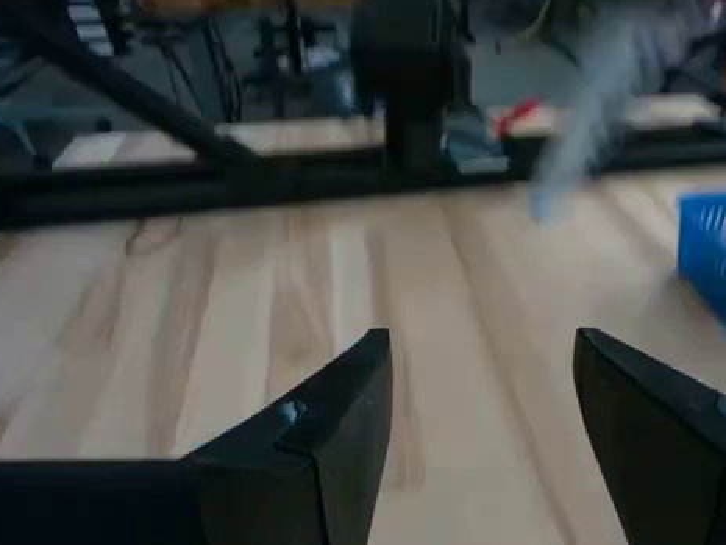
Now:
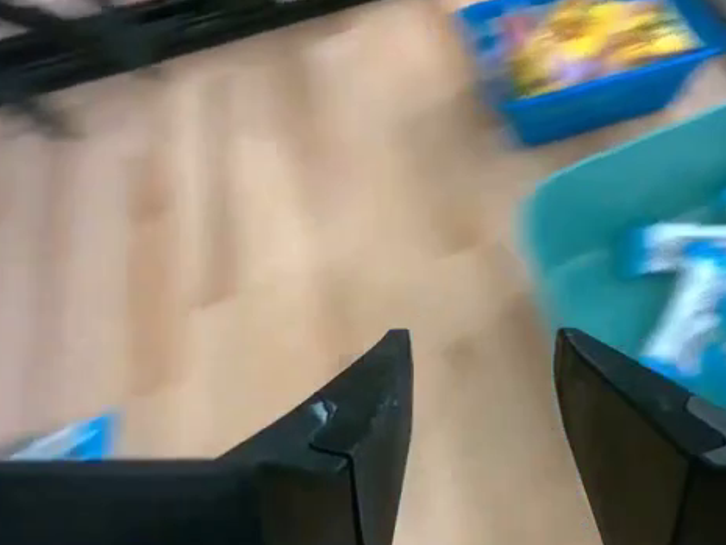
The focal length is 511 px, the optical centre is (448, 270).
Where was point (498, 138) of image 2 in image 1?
[715, 332]
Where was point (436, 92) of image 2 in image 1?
[629, 274]
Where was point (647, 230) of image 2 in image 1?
out of view
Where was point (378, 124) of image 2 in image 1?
[572, 296]
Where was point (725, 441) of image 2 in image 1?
on the gripper
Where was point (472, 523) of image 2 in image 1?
out of view
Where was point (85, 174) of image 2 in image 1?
[226, 299]
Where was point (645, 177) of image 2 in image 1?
out of view
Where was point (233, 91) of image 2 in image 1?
[399, 241]
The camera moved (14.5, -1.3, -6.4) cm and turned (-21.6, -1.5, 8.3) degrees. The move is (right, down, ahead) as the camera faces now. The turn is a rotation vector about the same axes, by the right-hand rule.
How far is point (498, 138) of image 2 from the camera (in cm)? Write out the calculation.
Match in image 1: (715, 332)
Lens distortion: small
Without the rotation = (715, 332) rotated by (21.6, 1.5, -8.3) degrees = (736, 93)
Shift in x = 736 - 498 = 238 px
Pixels from centre = 736 - 448 = 288 px
Depth = (focal length * move right - pixels from centre * move ahead) / shift = (511 * 14.5 - 288 * (-6.4)) / 238 = (7409.5 - (-1843.2)) / 238 = 9252.7 / 238 = 38.9 cm
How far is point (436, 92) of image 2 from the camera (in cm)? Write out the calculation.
Match in image 1: (629, 274)
Lens distortion: small
Without the rotation = (629, 274) rotated by (21.6, 1.5, -8.3) degrees = (644, 41)
Shift in x = 644 - 436 = 208 px
Pixels from centre = 644 - 448 = 196 px
Depth = (focal length * move right - pixels from centre * move ahead) / shift = (511 * 14.5 - 196 * (-6.4)) / 208 = (7409.5 - (-1254.4)) / 208 = 8663.9 / 208 = 41.7 cm
